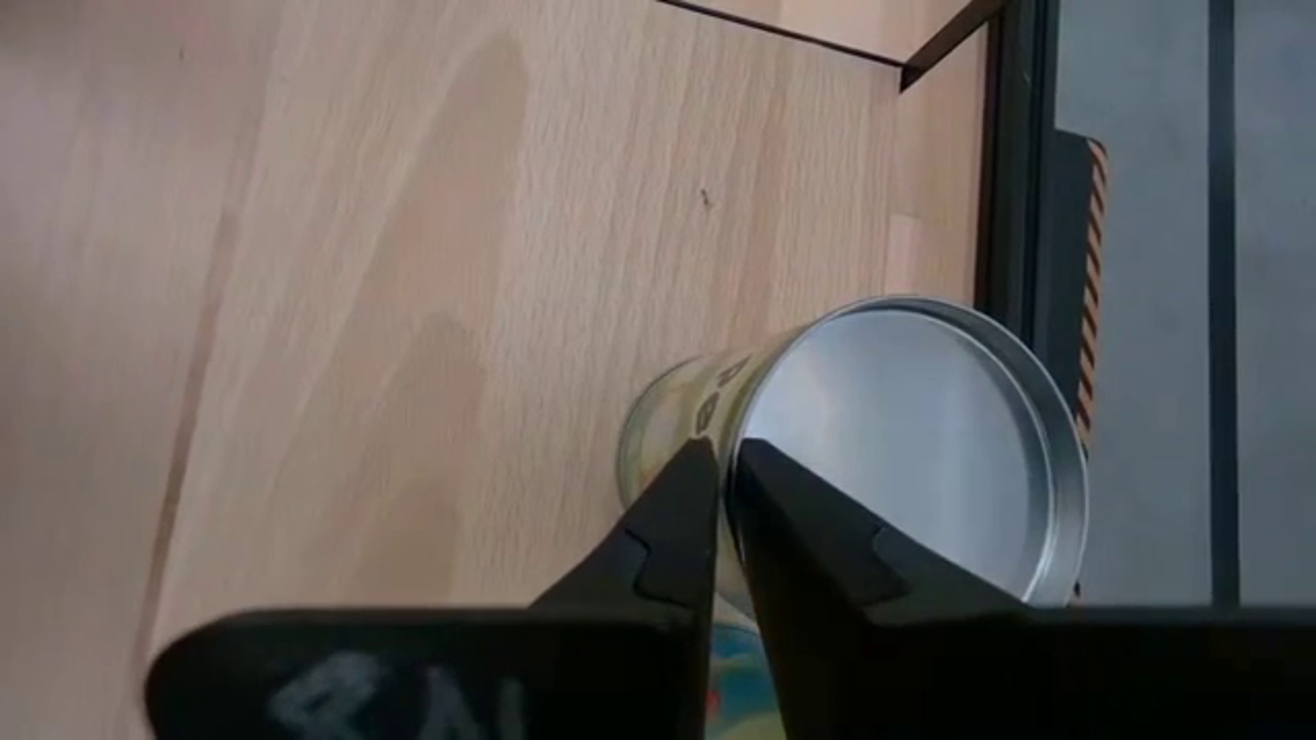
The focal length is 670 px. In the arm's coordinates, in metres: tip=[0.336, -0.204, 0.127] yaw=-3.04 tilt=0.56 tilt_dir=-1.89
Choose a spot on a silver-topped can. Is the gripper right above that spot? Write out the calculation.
Silver-topped can: pixel (903, 445)
Spot straight below the gripper: (616, 474)
Offset right in the picture ≈ 0.036 m
Offset up in the picture ≈ 0.006 m
Picture right, in the arm's axes = (cos(yaw), sin(yaw)) = (cos(-3.04), sin(-3.04)) = (-0.995, -0.101)
Picture up, in the arm's axes = (-sin(yaw), cos(yaw)) = (0.101, -0.995)
Move = offset right × picture right + offset up × picture up = 0.036 × (-0.995, -0.101) + 0.006 × (0.101, -0.995) = (-0.035, -0.010) m
Goal = tip + move = (0.336, -0.204) + (-0.035, -0.010) = (0.301, -0.214) m
Distance to move = √((-0.035)² + (-0.010)²) = 0.036 m
Lined up (within 0.02 m)? 0.036 ≥ 0.02, so no
